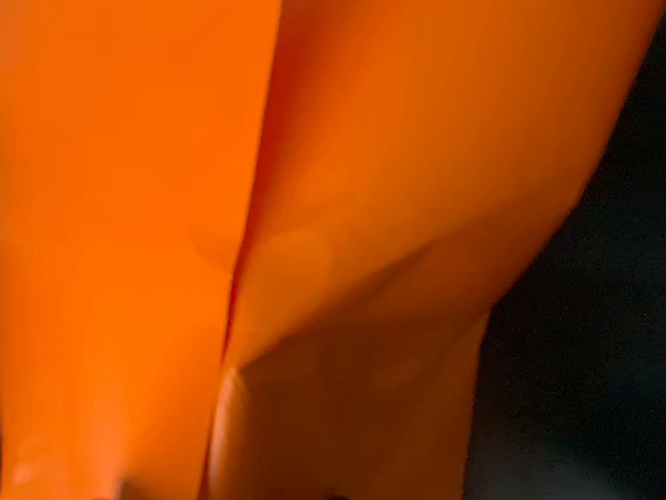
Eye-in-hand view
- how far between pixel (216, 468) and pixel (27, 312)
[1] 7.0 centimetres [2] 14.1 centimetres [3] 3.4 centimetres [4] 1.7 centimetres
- [1]
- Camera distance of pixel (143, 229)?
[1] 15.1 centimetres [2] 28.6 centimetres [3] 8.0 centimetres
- [3]
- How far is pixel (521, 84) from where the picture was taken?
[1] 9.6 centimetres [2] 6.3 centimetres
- [2]
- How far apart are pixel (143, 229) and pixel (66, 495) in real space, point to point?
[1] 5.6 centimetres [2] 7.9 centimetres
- [1]
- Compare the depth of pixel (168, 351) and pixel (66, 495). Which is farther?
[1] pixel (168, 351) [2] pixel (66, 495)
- [2]
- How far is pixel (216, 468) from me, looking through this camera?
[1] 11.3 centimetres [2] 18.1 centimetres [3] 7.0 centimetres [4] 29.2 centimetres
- [3]
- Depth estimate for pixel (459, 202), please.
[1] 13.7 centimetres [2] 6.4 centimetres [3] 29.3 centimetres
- [2]
